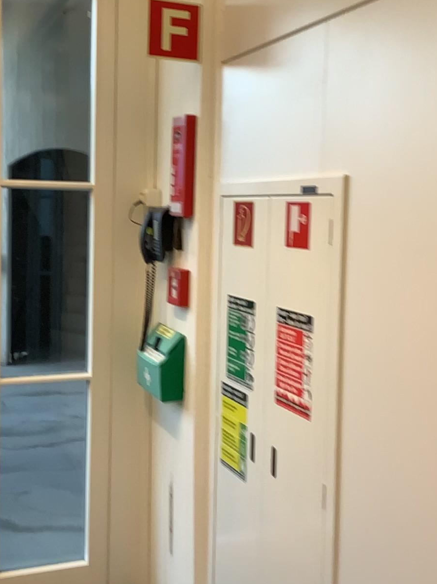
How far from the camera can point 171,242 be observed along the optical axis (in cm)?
300

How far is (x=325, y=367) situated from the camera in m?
2.05

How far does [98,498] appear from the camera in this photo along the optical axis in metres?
3.25

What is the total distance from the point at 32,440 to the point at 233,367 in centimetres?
268

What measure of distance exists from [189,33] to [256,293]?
0.94 metres

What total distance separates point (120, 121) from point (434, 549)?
81.0 inches

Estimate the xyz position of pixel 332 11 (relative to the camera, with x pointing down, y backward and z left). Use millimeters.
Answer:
(-720, -1984, -294)

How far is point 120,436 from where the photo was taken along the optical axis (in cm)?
324

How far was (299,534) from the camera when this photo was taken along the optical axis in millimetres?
2192

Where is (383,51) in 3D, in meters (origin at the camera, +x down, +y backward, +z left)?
(-0.56, -1.79, -0.38)

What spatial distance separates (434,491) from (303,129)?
1.01m

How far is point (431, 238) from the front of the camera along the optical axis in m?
1.66

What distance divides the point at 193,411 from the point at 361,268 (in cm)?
114

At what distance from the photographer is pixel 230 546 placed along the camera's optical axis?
2637 mm

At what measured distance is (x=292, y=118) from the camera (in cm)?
219

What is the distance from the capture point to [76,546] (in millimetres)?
3821

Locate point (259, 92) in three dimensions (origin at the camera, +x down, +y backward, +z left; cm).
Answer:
(-61, -237, -13)
